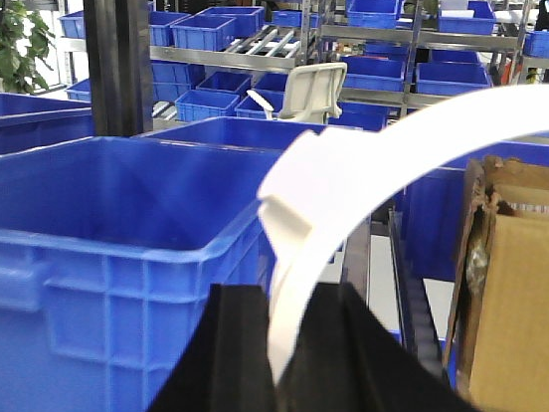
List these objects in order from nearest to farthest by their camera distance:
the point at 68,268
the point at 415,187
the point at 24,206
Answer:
the point at 68,268, the point at 24,206, the point at 415,187

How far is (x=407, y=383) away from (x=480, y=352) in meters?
0.352

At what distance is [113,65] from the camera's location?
33.28 inches

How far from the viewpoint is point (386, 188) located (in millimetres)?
91

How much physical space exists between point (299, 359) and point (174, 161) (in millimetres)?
659

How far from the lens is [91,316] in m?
0.315

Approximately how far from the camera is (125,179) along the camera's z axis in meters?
0.744

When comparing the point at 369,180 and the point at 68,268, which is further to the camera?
the point at 68,268

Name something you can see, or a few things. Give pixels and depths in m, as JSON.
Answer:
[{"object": "white curved strip", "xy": [379, 161], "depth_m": 0.093}, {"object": "cardboard box", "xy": [538, 301], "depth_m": 0.367}]

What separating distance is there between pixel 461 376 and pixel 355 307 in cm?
36.4

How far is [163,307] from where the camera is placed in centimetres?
30.9

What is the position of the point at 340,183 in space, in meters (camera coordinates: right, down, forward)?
(0.013, -0.004, 0.096)

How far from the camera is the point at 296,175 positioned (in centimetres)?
10.5

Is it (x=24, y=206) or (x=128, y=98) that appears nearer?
(x=24, y=206)

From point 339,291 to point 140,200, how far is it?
67.8 cm

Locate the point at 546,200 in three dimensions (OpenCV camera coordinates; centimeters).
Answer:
(33.2, -0.7, 59.6)

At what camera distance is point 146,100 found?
2.971 feet

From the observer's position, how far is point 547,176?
0.605m
